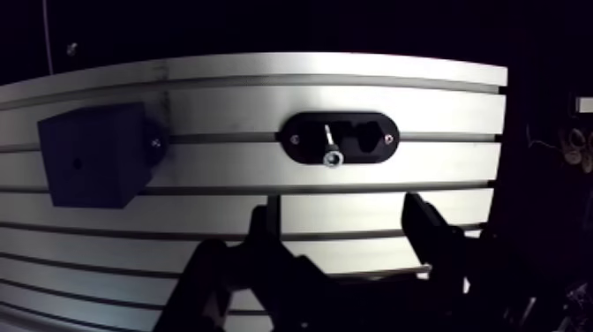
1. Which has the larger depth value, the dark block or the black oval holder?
The black oval holder
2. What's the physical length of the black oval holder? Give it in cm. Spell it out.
Eleven centimetres
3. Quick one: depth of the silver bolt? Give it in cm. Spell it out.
Twenty-five centimetres
